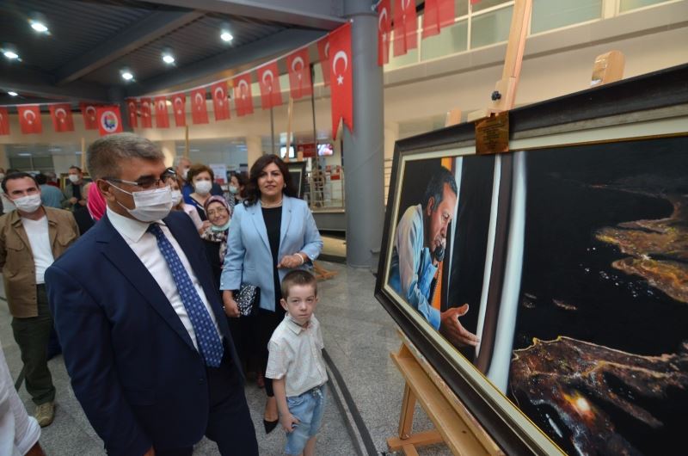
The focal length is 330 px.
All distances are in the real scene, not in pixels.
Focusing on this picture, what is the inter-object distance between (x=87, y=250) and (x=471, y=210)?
1.18 m

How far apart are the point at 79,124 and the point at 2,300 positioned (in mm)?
10771

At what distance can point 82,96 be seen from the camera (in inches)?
353

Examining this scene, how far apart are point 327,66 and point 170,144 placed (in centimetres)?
1006

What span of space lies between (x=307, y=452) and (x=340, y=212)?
19.4 feet

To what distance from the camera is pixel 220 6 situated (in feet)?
13.6

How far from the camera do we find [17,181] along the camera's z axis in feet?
6.57

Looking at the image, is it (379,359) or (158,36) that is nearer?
(379,359)

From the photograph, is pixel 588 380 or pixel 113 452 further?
pixel 113 452

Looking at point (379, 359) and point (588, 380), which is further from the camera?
point (379, 359)

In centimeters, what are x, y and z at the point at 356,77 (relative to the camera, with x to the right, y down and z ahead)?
(17, -209, 459)

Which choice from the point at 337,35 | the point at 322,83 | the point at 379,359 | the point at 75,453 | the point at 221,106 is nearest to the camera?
the point at 75,453

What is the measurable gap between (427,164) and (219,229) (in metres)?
1.71

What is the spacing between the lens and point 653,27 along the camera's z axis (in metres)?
5.36

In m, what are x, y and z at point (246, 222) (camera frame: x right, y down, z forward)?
(-0.57, -0.03, 1.92)

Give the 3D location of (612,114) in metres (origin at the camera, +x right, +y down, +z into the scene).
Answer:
(0.50, -0.21, 0.61)

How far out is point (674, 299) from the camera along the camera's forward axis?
0.53 metres

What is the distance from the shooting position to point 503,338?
0.85m

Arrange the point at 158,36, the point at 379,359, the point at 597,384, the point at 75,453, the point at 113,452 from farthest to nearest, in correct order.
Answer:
1. the point at 158,36
2. the point at 379,359
3. the point at 75,453
4. the point at 113,452
5. the point at 597,384

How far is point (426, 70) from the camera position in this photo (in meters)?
7.96

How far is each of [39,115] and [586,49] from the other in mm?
13446

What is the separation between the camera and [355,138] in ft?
15.6

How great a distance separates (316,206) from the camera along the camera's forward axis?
26.3ft
